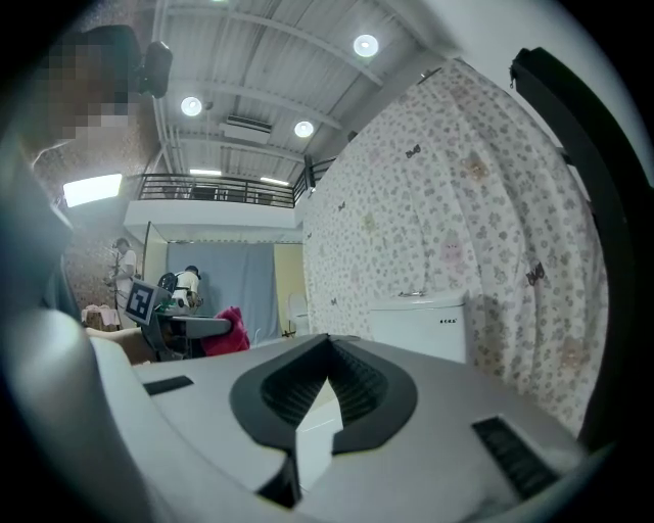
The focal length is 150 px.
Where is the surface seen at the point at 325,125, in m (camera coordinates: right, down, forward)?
(-0.087, -4.026, 3.791)

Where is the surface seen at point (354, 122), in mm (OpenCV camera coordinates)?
(706, -3746, 3380)

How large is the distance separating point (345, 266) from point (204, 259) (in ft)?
7.80

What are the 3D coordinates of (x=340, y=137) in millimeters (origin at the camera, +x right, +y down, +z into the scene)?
(366, -3565, 3842)

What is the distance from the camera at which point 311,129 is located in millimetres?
3303

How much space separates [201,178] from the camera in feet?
9.92

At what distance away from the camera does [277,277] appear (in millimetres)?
2605

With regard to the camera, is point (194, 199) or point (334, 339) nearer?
point (334, 339)

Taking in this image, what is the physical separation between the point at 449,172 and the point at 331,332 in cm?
131.6

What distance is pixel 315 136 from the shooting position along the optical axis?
4.05 meters

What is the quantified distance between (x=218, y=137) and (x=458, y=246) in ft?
18.72

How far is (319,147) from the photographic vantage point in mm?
4393

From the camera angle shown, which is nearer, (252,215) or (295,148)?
(252,215)

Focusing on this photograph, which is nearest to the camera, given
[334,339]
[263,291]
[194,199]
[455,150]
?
[334,339]

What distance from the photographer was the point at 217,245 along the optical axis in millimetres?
2267

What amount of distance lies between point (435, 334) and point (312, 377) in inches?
18.11

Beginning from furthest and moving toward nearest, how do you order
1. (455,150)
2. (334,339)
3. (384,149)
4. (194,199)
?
(194,199), (384,149), (455,150), (334,339)

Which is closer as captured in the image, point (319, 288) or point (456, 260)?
point (456, 260)

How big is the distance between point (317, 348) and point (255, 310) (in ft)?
8.60

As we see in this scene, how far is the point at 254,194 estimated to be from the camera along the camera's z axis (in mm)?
3609

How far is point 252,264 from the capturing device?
2469mm

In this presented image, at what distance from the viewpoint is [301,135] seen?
3.41m

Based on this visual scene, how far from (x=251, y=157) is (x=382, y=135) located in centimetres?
498.3
